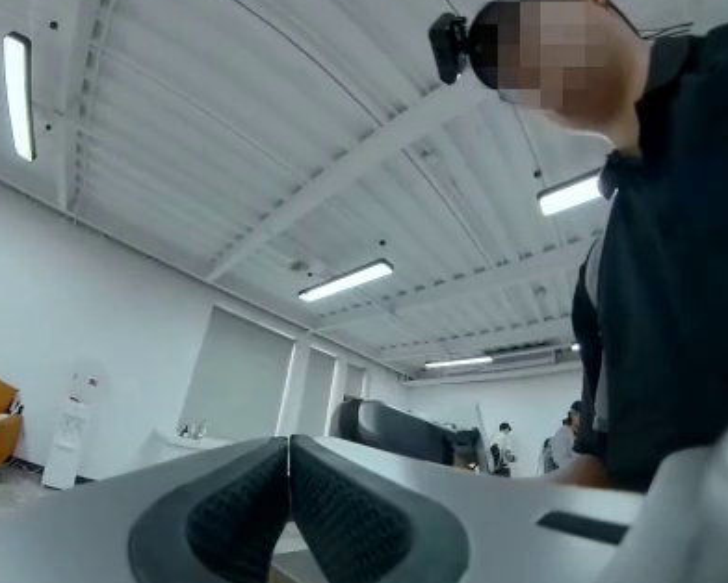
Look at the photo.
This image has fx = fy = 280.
Is it the spot at (309,390) or the spot at (363,67) that's closer to the camera?
spot at (363,67)
Could you tell me how far apart the spot at (199,325) and the spot at (526,210) really are (m)? Just the number.
3.65
Range to the spot at (526,210) (m)? Just the number.
2.21
Between the spot at (205,138) and the spot at (199,325), what's closest to the camera?
spot at (205,138)
Distance of the spot at (366,229) relative to the spot at (205,138) (m)? Just the number.
1.53
What is the depth value of the spot at (402,290) (m)? Just the number.
3.48
How far off is the spot at (366,229) from whoever took this picture (m)? Just the number.
2.53
Work out how far the spot at (363,67) is from the spot at (402,290). I need it in m. Just the number.
2.50
